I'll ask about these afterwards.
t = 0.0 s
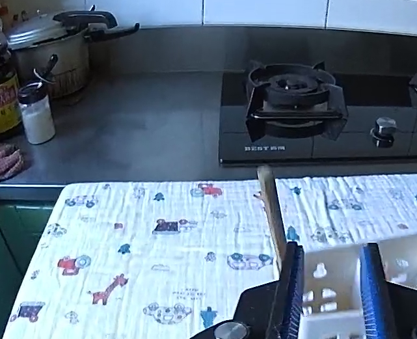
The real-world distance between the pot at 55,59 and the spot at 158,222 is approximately 40.1 cm.
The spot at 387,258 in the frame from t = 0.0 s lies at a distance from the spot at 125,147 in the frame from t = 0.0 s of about 54.3 cm.
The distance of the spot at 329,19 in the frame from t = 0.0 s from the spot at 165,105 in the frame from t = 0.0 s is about 49.8 cm.
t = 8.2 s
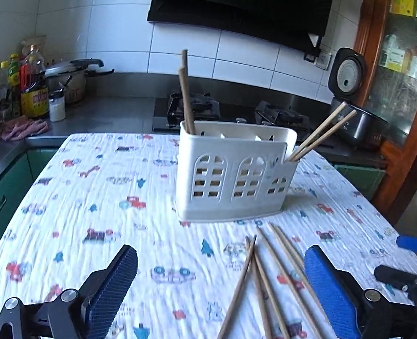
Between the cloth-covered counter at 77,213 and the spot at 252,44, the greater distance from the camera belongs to the spot at 252,44.
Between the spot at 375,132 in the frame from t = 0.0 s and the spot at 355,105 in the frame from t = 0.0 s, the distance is 14.9 cm.
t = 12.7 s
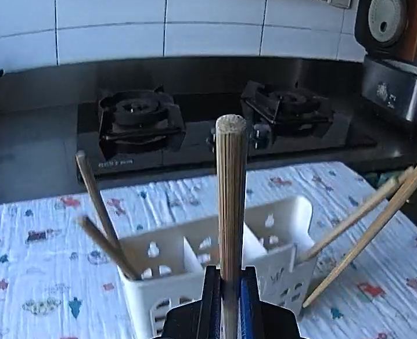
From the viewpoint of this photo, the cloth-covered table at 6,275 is 42.0 cm away.
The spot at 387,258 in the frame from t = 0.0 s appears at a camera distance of 28.6 cm.
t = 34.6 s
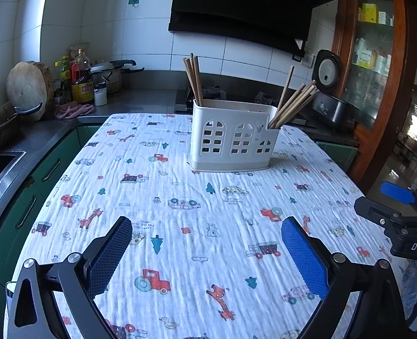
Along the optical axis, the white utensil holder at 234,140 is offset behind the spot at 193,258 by 13.5 cm.
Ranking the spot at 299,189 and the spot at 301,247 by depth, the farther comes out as the spot at 299,189.
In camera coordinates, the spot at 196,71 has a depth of 28.6 cm.
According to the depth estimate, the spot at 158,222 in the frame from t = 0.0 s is 53.2 cm from the camera.
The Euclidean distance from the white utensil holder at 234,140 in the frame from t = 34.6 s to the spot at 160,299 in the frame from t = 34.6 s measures 31.0 cm.
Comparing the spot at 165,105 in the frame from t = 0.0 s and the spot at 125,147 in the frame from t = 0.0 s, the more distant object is the spot at 165,105 in the frame from t = 0.0 s.
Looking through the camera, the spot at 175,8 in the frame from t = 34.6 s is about 74.3 cm away.
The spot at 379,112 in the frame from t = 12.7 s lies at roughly 104.1 cm from the camera.
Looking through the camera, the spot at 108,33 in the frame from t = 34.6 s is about 81.6 cm away.
